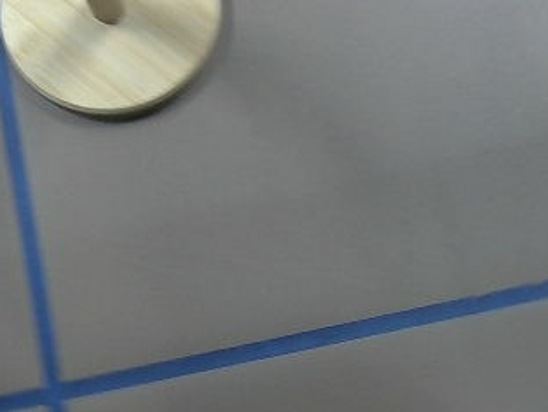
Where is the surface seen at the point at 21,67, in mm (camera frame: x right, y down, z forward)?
(-141, -78, 452)

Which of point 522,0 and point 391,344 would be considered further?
point 522,0

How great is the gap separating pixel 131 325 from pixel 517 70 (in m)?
0.257

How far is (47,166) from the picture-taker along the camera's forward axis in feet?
1.476

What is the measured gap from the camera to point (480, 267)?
444 mm

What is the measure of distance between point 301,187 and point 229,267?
60 mm

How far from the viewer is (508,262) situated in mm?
445

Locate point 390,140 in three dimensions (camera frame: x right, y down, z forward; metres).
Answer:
(0.064, -0.036, 0.457)

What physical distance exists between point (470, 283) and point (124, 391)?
0.639 feet

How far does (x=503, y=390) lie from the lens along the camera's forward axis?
43.2cm

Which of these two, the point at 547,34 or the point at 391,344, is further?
the point at 547,34

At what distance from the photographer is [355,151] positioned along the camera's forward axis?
455 millimetres

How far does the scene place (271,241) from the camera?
445mm

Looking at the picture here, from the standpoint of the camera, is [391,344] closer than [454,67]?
Yes

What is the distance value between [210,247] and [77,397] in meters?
0.108

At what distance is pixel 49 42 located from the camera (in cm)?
45.5

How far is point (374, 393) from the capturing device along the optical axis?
0.430 metres

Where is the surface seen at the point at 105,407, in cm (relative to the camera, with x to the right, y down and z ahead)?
(-9.0, 10.8, 42.6)

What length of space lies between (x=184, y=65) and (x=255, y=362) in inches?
6.62

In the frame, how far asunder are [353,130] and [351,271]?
7.9cm

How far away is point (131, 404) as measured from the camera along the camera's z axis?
1.399ft
